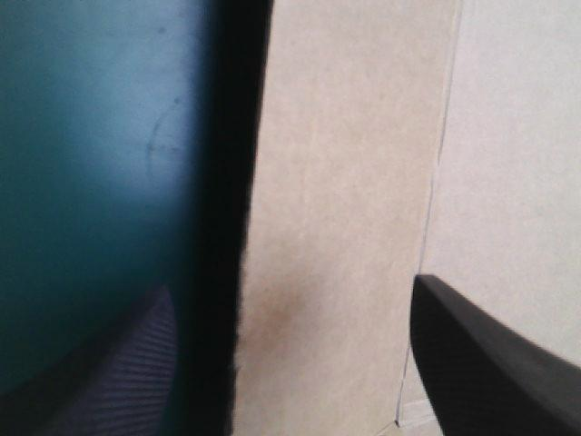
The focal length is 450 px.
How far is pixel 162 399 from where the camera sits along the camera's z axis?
10.7 cm

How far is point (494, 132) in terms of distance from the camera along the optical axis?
0.196 metres

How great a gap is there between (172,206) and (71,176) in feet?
0.093

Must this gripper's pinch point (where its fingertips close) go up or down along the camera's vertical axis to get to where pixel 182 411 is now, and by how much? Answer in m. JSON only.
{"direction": "down", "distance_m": 0.040}

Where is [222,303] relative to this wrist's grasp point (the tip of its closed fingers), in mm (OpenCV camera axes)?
(-23, 4, 29)

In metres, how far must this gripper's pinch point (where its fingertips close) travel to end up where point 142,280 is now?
0.047

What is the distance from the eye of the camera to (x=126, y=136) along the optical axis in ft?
0.408

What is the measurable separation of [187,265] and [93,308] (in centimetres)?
2.8

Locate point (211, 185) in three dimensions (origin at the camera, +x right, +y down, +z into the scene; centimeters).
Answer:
(-2.3, -0.3, 13.8)

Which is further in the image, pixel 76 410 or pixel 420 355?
pixel 420 355

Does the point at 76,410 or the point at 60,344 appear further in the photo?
the point at 60,344

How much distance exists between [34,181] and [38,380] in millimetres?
58

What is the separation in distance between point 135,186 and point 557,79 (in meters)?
0.193

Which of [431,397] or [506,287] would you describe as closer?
[431,397]

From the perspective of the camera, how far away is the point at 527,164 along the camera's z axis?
0.212m

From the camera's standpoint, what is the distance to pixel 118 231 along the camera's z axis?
13.0 centimetres

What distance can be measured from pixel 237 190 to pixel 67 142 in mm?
50

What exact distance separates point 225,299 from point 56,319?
49mm

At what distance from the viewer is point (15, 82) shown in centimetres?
11.0

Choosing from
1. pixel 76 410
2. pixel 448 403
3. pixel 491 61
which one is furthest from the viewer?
pixel 491 61

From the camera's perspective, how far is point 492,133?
0.196 m

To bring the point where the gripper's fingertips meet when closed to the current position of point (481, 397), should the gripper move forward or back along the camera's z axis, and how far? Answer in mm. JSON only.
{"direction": "back", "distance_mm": 39}

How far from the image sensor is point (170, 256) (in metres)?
0.137

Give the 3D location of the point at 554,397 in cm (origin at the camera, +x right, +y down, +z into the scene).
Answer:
(3.8, 2.9, 6.5)

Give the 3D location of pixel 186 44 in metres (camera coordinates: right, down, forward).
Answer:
(-0.028, -0.042, 0.127)

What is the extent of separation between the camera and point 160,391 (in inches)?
4.14

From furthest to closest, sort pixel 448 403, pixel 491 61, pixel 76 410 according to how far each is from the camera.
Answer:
pixel 491 61, pixel 448 403, pixel 76 410
